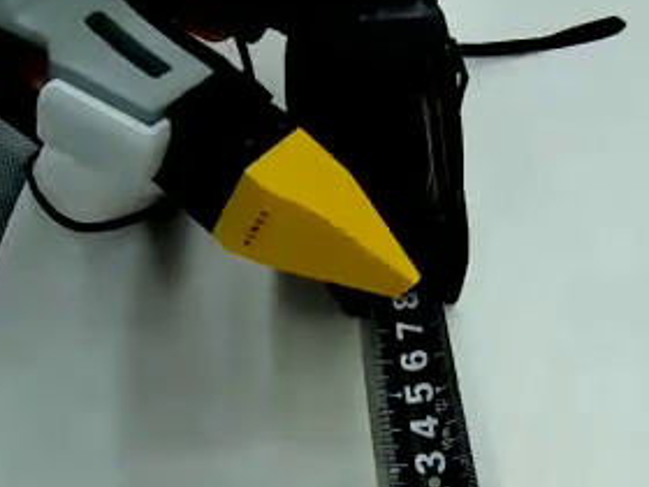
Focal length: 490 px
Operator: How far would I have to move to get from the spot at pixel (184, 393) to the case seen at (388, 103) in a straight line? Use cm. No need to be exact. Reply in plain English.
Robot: Straight-line distance, the spot at pixel (184, 393) to the case seen at (388, 103): 12 centimeters.
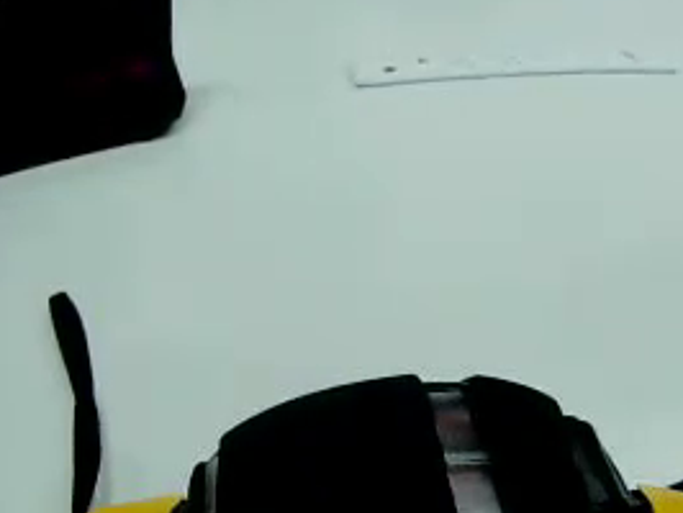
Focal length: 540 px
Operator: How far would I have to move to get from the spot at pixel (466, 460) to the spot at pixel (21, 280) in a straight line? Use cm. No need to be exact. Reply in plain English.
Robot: Straight-line distance, the spot at pixel (466, 460) to the spot at pixel (21, 280): 27 centimeters.
